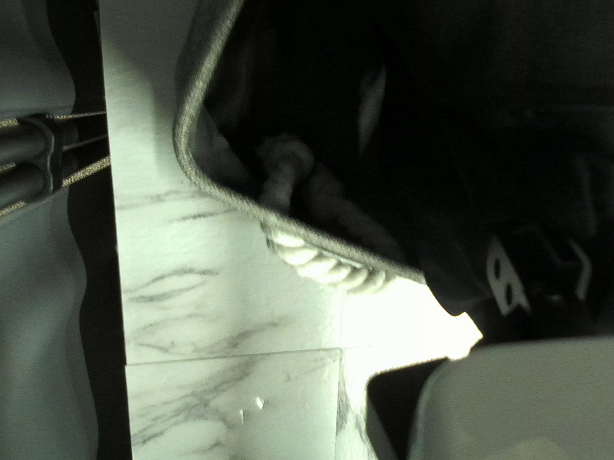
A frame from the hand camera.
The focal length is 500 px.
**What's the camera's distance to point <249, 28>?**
0.309 metres

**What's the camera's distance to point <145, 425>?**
0.378 metres

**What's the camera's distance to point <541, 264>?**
0.117 metres

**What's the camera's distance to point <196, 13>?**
0.251 metres

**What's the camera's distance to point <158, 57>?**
0.322 metres

